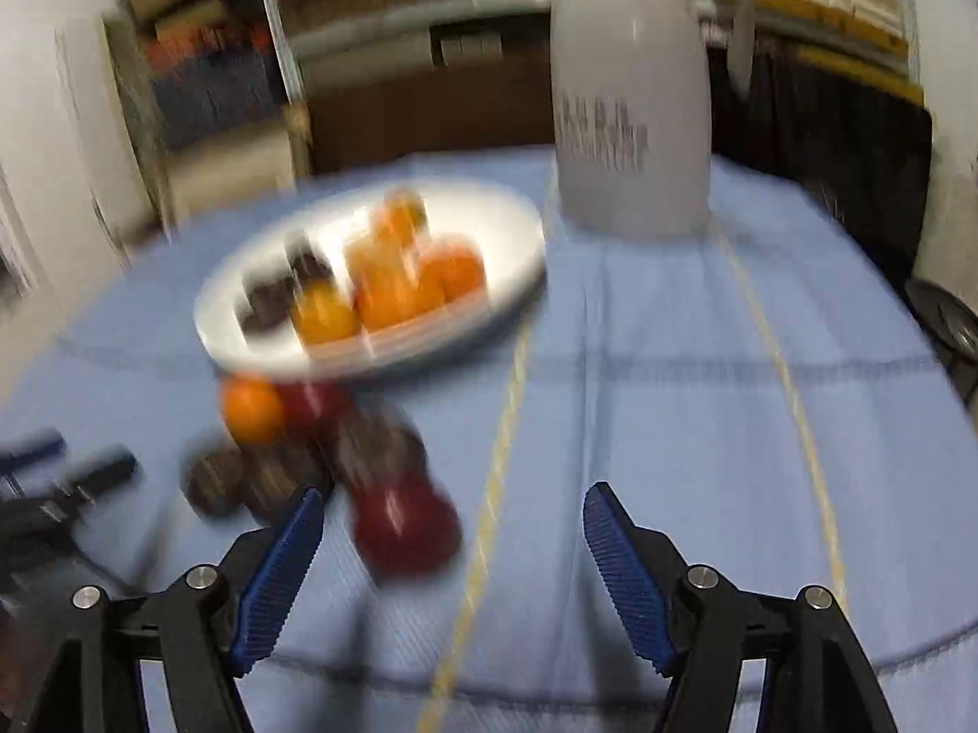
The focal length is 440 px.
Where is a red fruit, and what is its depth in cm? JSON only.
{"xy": [407, 528], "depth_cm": 14.2}
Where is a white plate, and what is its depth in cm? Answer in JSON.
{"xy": [497, 218], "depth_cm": 33.0}
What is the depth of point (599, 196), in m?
0.312
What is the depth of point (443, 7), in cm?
80.2
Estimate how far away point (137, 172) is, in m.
1.115
